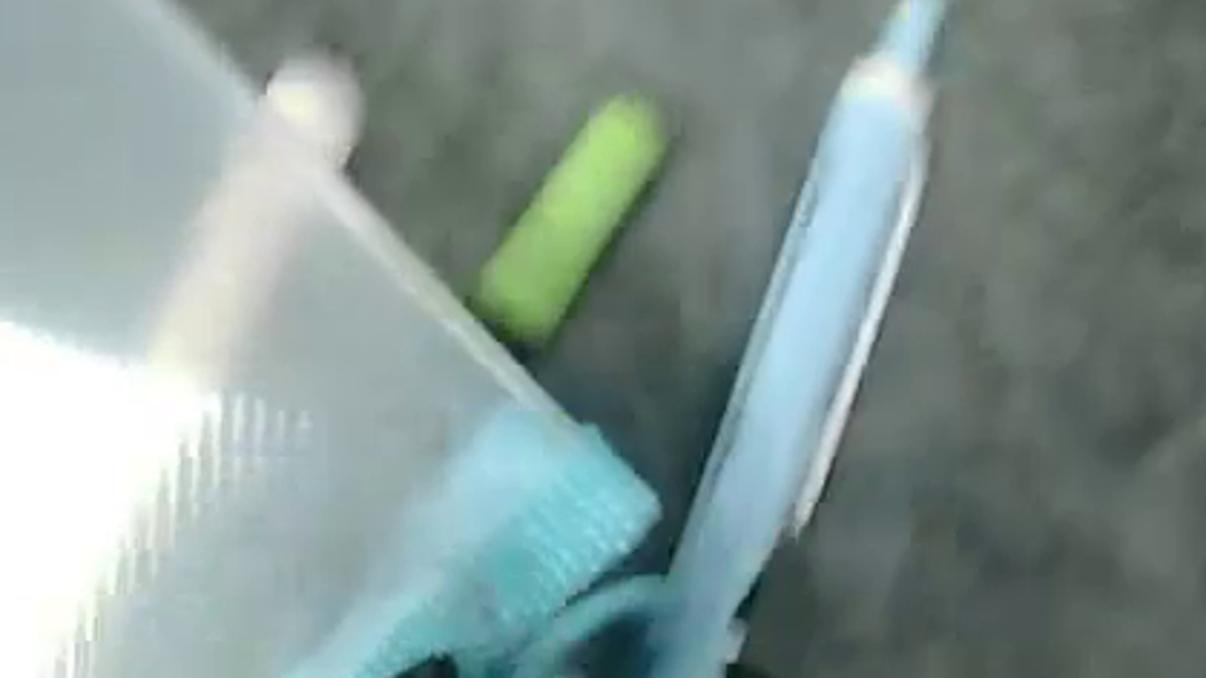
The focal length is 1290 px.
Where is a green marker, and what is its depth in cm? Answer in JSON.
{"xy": [572, 216], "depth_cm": 14.3}
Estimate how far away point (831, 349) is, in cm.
14.7
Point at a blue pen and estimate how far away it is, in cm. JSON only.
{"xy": [773, 389], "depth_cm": 14.7}
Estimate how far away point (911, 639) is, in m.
0.158
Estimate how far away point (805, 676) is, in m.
0.157
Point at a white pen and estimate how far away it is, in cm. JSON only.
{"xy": [262, 202], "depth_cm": 14.4}
